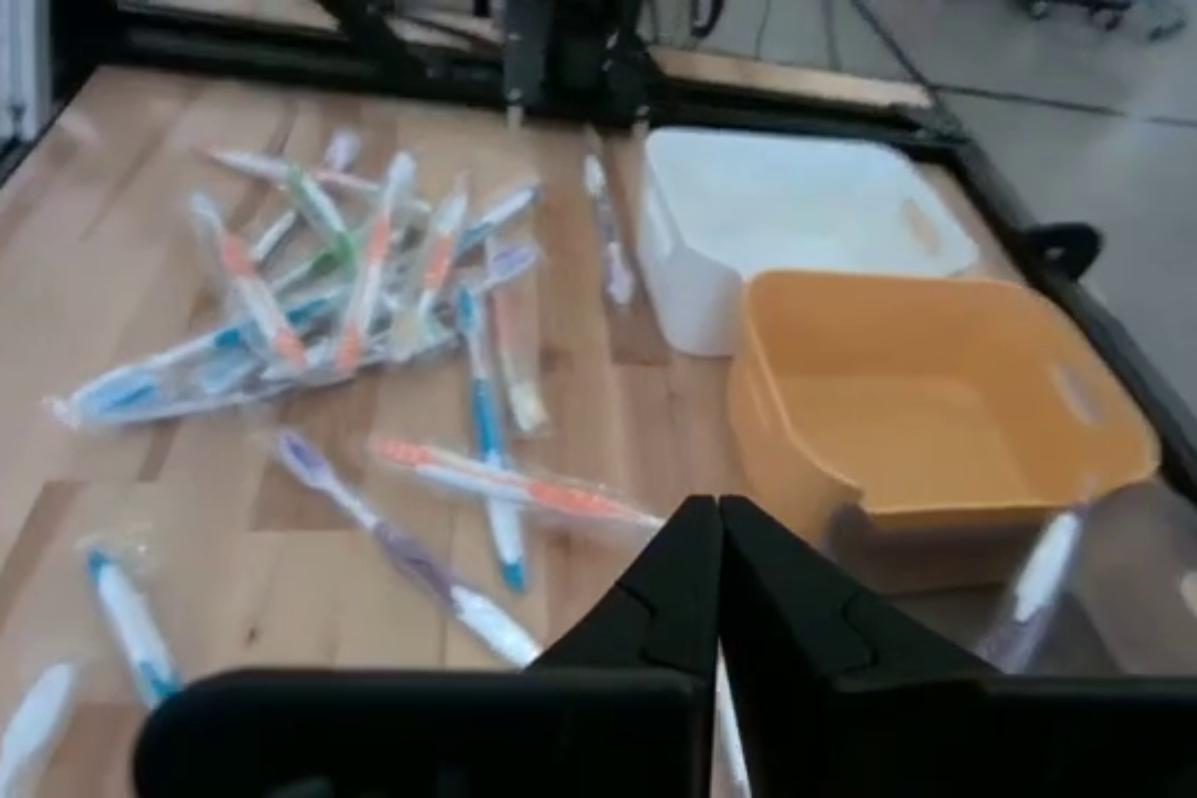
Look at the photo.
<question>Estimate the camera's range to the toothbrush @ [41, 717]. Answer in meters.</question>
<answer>Approx. 0.252 meters</answer>
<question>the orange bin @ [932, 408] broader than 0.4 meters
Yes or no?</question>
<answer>No</answer>
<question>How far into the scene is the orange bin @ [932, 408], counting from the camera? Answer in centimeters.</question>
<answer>Approx. 46.2 centimeters</answer>
